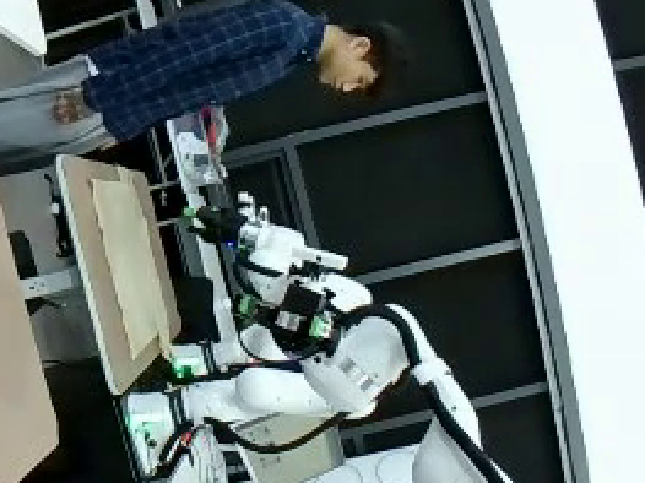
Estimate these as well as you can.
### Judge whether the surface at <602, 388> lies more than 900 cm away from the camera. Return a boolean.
false

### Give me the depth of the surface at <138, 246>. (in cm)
259.1 cm

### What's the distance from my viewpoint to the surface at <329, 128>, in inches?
196.0 in

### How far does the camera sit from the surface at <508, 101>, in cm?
478.9 cm

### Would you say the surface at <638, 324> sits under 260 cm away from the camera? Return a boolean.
false

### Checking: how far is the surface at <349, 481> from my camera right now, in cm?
336.7 cm

